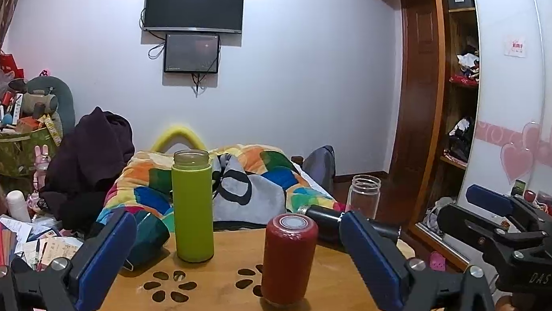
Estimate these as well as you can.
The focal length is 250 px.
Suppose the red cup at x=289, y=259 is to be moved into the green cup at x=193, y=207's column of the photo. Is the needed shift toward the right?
no
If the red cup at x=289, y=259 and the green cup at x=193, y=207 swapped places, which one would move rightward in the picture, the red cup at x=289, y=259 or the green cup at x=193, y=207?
the green cup
